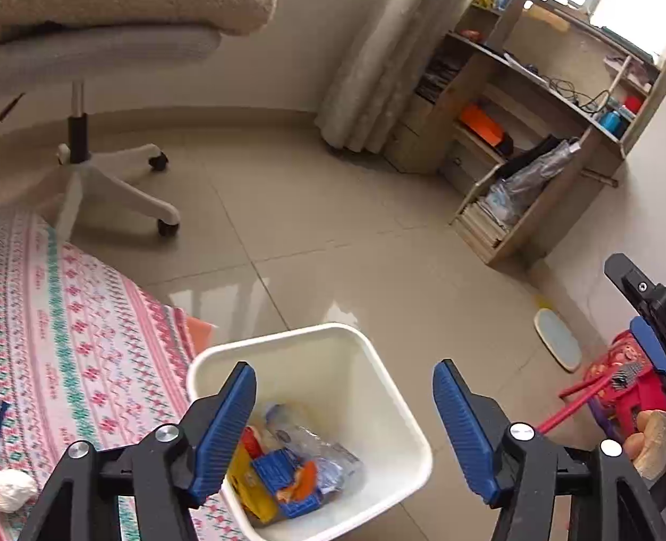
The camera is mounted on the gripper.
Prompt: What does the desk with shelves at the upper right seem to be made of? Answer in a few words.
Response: Wood or wood-like board

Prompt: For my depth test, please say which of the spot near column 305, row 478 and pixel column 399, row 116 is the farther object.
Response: pixel column 399, row 116

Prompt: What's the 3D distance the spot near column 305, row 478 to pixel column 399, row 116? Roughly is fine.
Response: 142 cm

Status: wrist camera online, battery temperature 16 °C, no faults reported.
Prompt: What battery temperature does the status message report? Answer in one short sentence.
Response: The battery temperature is 16 °C.

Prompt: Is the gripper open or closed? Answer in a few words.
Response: It is open.

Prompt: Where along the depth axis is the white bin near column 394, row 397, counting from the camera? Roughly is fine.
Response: 36 cm

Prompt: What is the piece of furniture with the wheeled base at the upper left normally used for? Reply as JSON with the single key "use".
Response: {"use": "sitting on"}

